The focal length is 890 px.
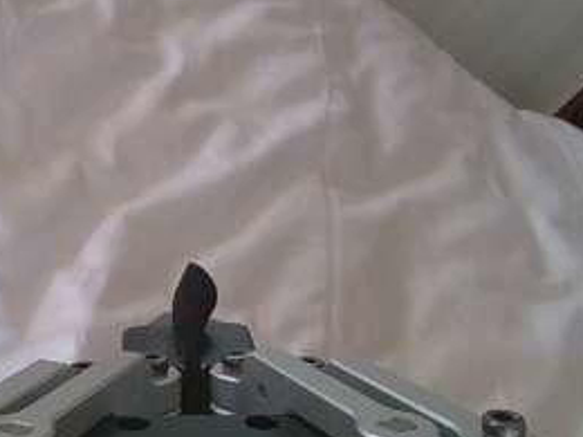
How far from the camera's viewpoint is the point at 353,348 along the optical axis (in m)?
0.667

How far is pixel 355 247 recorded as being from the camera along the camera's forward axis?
2.537 ft

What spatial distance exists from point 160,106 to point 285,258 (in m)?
0.165

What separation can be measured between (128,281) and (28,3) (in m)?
0.266

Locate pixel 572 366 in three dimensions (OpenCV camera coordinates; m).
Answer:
(0.266, 0.140, 0.930)

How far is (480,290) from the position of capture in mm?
918

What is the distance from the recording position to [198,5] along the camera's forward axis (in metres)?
0.967

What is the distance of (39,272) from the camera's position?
0.491 metres

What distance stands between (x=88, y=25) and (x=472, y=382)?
16.82 inches

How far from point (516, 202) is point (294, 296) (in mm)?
687

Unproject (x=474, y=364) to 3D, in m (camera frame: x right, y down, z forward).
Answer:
(0.147, 0.118, 0.781)

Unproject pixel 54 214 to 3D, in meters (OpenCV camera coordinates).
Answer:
(-0.147, -0.002, 0.538)

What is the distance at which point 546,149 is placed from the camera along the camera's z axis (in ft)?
5.298

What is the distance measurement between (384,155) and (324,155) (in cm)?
16.2

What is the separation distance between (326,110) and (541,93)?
3119mm

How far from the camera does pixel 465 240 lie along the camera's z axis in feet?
3.266

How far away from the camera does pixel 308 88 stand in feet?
3.217

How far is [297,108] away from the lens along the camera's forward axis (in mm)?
916
